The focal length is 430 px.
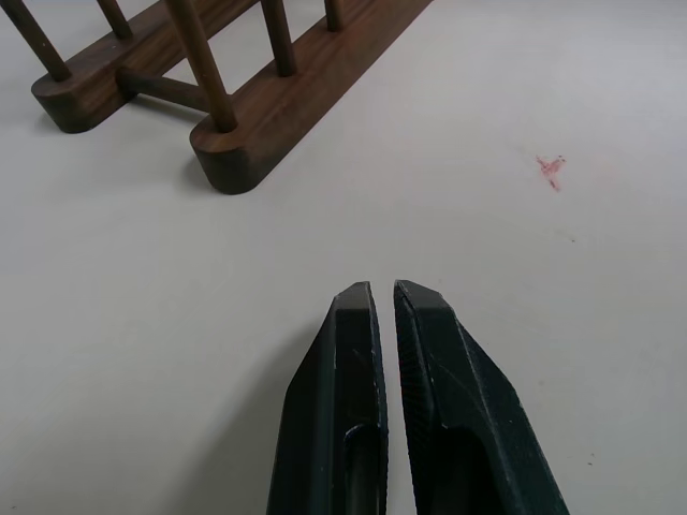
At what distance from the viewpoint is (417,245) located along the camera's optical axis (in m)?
0.135

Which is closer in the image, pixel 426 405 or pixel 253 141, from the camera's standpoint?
pixel 426 405

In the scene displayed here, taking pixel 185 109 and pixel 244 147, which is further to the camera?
pixel 185 109

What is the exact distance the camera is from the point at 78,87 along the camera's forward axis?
0.605ft

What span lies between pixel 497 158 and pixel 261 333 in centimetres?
10.6

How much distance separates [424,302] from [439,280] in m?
0.044

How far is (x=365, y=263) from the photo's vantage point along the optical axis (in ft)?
0.433

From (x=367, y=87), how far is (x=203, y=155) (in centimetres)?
8.6

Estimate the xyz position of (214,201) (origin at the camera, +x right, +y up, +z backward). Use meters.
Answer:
(-0.048, 0.022, -0.157)

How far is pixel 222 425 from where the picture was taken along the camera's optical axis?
107 millimetres

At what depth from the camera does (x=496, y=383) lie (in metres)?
0.067

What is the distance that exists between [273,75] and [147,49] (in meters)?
0.083

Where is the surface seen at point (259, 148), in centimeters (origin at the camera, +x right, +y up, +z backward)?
(-3.1, 4.0, -15.4)

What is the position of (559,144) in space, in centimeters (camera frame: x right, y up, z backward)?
(8.1, 4.3, -15.9)

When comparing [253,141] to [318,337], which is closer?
[318,337]

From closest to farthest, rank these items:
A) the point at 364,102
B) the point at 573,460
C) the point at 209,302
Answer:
1. the point at 573,460
2. the point at 209,302
3. the point at 364,102

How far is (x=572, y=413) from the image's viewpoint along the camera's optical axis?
4.00 inches

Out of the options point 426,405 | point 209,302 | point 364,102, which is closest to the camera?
point 426,405

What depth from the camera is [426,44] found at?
212 millimetres

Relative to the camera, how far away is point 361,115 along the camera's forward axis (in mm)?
180

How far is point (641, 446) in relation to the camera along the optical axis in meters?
0.096

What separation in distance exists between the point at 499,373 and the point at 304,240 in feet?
0.279
